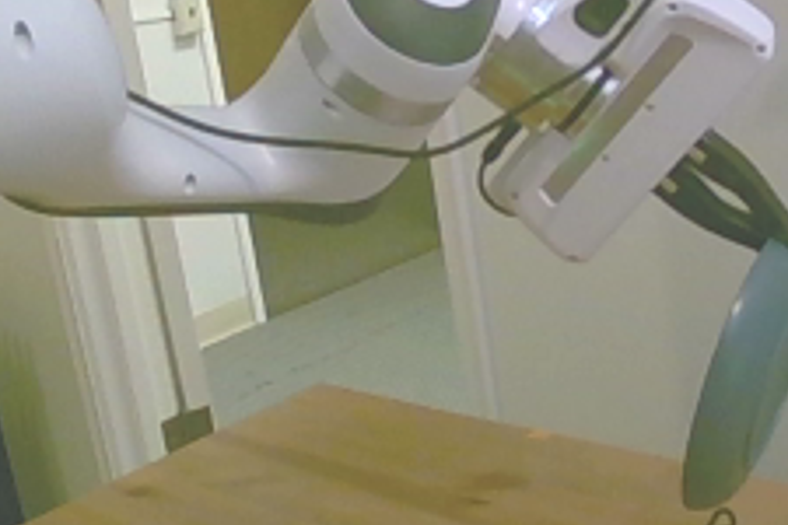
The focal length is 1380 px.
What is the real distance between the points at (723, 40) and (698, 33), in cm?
1.4
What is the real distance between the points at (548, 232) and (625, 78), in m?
0.118
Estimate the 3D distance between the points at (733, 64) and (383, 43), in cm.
21.0
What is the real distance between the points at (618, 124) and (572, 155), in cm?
3.8
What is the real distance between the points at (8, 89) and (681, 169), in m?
0.419
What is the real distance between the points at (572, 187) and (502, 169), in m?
0.051
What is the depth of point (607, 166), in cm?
84.0
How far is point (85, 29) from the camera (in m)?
0.575
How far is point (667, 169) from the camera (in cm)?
83.9
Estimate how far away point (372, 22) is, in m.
0.703
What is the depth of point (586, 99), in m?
0.809
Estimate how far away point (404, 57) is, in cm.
70.7
